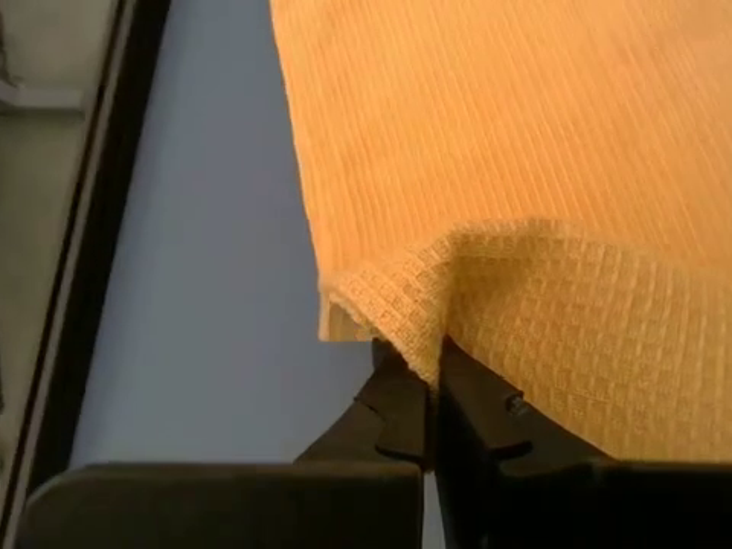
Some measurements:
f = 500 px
For pixel (12, 392) versus pixel (141, 130), the deeper object is pixel (12, 392).
The distance from the camera to pixel (261, 118) is 224 millimeters.
The distance from the camera to pixel (133, 70) is 261 millimeters.
Ranking pixel (20, 171) and pixel (284, 163) by depth, the farther comes out as pixel (20, 171).
Measured from the camera, pixel (52, 183) is 1650 millimeters away.
The estimated distance from pixel (284, 163) to pixel (52, 183) is 1766 millimeters.
